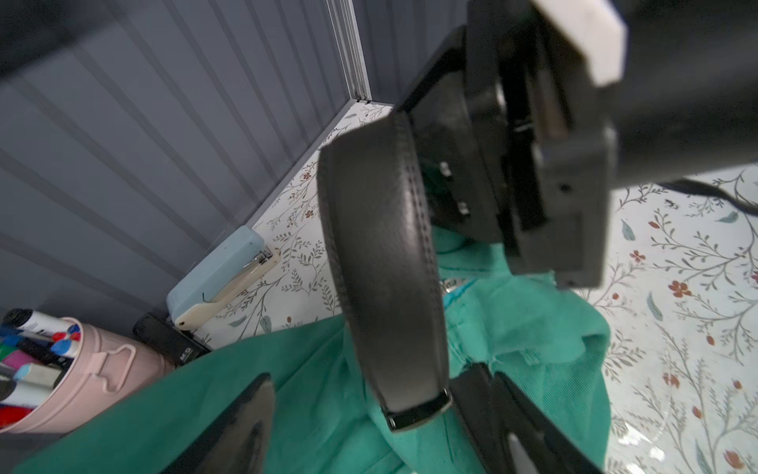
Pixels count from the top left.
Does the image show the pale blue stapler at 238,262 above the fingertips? yes
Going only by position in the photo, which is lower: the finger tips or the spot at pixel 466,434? the spot at pixel 466,434
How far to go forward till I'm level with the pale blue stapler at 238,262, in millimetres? 247 mm
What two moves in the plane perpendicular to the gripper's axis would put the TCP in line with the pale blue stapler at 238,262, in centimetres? 19.2 cm to the left; 10.5 cm down
